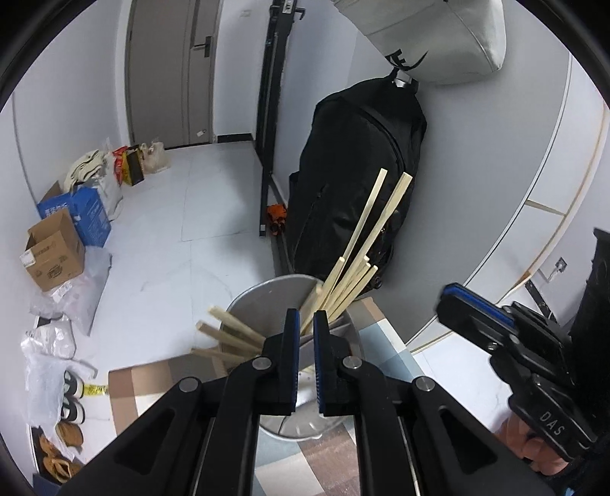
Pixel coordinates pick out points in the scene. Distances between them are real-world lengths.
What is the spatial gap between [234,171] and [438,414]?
1.757 metres

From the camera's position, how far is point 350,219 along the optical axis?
0.359 meters

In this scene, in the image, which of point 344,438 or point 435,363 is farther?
point 435,363

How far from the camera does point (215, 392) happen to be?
0.215 ft

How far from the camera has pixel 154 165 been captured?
1.451m

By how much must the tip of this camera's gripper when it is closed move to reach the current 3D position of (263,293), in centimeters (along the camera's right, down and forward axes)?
(-2.8, -1.2, 3.0)

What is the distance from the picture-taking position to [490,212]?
0.250m

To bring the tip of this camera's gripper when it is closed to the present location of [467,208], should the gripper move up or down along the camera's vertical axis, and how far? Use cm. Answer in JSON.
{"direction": "up", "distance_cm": 11.4}

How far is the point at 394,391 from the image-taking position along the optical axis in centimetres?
6.6

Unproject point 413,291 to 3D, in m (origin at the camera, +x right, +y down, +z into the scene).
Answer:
(0.221, 0.062, 0.438)

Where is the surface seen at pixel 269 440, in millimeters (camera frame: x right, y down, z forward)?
(-40, 206, 210)

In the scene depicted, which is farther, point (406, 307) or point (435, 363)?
point (435, 363)

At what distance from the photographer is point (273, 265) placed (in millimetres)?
1008

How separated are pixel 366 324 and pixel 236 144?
218.3 centimetres

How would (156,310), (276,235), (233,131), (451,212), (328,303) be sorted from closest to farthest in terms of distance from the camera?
(328,303), (451,212), (156,310), (276,235), (233,131)

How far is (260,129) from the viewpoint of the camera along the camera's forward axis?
183.3 centimetres

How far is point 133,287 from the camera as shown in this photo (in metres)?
0.775

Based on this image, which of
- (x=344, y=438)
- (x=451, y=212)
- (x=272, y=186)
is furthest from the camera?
(x=272, y=186)

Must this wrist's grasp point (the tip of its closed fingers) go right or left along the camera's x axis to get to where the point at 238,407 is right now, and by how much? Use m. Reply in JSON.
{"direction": "left", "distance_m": 0.018}

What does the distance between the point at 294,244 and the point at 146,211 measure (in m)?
1.091

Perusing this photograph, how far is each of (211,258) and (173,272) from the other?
0.607 ft

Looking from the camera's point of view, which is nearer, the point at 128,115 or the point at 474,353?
the point at 474,353

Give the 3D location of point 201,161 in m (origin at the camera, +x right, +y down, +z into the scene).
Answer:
(-0.852, -0.815, 1.674)

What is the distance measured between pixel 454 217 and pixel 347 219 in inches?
6.96

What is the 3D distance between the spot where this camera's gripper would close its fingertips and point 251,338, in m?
0.047

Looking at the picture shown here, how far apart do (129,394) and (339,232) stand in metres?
0.402

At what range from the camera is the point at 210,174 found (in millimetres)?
1516
